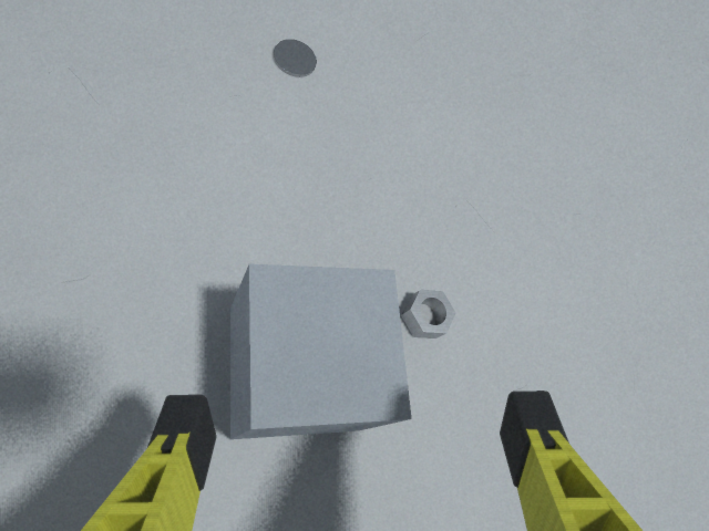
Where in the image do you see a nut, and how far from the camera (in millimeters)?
(438, 309), 237 millimeters

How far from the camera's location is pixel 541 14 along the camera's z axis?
348 millimetres

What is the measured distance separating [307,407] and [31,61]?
0.615ft

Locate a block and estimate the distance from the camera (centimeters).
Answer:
[316,352], 16.4 centimeters

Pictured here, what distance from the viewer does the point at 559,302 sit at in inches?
10.52

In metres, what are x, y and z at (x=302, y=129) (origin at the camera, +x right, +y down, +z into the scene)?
(-0.025, -0.065, 0.253)

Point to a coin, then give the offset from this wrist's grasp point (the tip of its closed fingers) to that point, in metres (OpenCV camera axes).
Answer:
(295, 58), offset (-0.031, -0.142, 0.132)

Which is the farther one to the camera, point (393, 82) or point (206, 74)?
point (393, 82)

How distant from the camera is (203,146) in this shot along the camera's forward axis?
0.762ft

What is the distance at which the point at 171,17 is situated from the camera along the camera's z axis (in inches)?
9.88

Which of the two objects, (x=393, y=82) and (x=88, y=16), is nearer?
(x=88, y=16)

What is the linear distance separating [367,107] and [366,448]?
16.6 cm

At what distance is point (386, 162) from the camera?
0.262 metres

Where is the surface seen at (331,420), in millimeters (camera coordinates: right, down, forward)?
(-7, 47, 158)

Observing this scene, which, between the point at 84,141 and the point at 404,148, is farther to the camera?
the point at 404,148

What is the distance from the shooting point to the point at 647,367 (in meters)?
0.271

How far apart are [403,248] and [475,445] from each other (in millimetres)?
93

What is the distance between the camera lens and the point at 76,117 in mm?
218

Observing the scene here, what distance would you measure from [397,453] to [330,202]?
0.113 meters

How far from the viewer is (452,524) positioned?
8.24 inches
